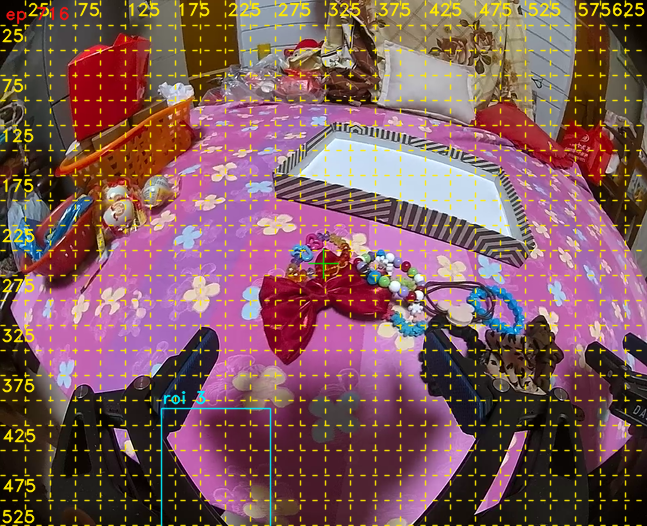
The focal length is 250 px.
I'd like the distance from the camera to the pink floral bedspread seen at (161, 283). 8.8 inches
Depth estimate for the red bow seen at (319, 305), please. 7.7 inches
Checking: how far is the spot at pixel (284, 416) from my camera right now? 5.9 inches
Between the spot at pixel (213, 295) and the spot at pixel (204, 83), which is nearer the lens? the spot at pixel (213, 295)
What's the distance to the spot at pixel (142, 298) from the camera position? 8.3 inches
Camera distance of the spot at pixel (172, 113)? 14.2 inches
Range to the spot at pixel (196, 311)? 8.0 inches
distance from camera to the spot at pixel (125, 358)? 6.5 inches
